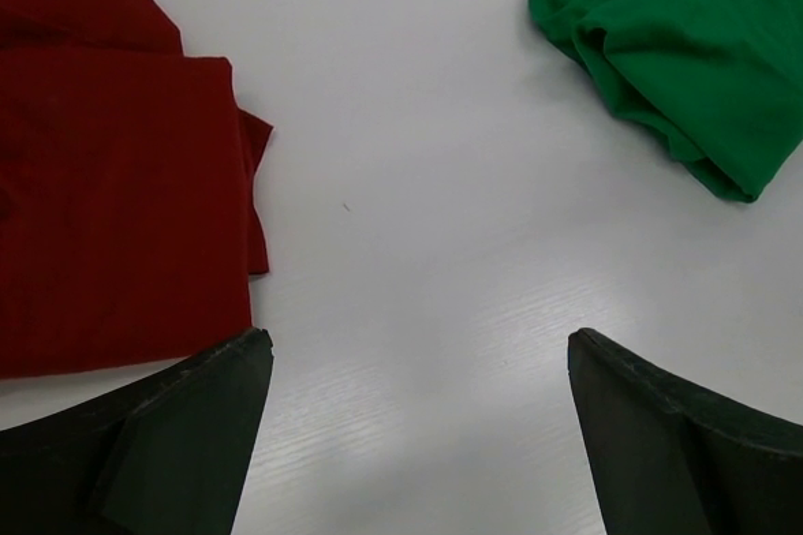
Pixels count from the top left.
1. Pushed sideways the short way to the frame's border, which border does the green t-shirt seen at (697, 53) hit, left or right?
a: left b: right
b
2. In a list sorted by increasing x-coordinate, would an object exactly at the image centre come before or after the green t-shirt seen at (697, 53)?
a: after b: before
b
